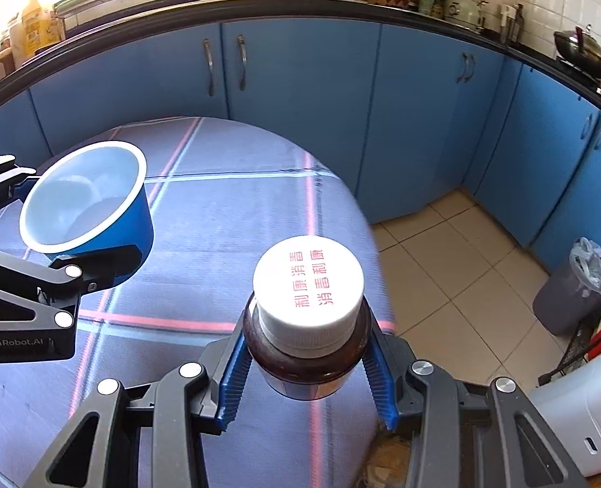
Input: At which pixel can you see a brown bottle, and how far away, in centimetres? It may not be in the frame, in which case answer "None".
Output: [307, 327], 6.7 cm
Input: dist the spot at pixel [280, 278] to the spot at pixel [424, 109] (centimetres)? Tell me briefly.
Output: Close to 88.5 cm.
